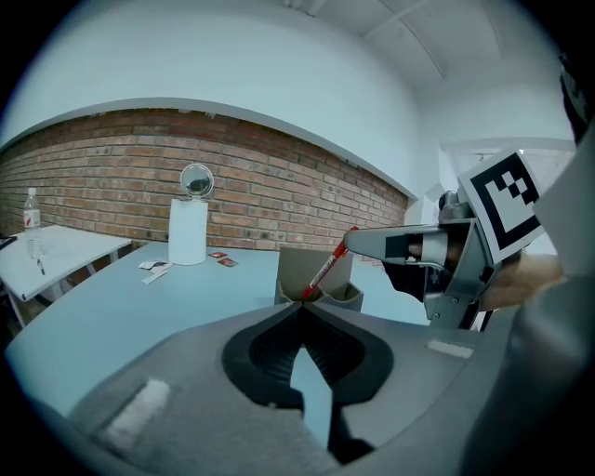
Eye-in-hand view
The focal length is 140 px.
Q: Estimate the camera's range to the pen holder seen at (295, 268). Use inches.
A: 9.4 inches
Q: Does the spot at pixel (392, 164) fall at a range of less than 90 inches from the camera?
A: Yes
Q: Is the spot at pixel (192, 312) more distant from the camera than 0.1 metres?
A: Yes
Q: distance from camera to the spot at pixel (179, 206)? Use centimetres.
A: 35.7 centimetres
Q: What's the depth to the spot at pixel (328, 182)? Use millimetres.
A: 836 millimetres
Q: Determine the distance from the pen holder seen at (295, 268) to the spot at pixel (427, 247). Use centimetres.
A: 19.2 centimetres
